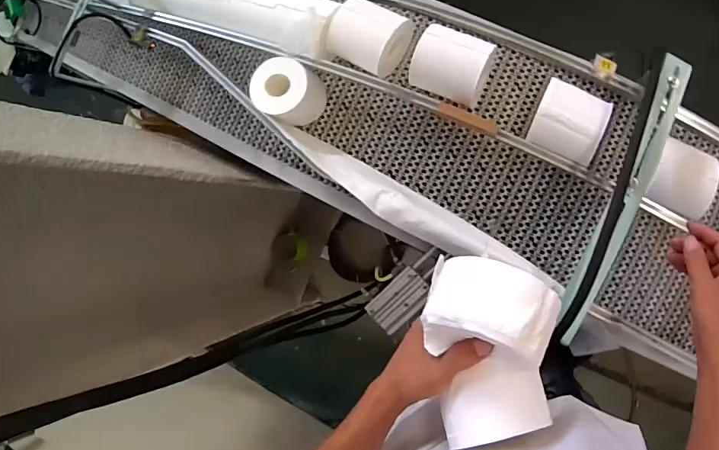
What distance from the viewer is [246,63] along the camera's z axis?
2.963 ft

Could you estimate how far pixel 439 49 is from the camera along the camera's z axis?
65.8 cm

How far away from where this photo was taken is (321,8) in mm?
714

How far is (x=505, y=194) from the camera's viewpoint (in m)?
0.75

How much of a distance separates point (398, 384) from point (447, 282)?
0.12 m

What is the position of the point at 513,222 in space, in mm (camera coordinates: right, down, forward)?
(254, -3, 748)

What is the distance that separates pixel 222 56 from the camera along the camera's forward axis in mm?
918

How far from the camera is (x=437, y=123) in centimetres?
77.8

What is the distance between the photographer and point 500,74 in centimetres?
73.7

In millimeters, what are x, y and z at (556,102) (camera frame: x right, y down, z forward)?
(282, -178, 618)

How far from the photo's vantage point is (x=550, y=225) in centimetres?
72.7

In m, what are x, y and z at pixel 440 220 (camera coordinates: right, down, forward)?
(0.123, -0.007, 0.707)

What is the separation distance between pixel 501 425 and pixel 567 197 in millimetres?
459

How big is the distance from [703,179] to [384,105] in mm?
541

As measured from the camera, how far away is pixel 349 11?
705mm

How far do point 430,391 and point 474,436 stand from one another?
0.198 ft

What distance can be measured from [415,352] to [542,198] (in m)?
0.43
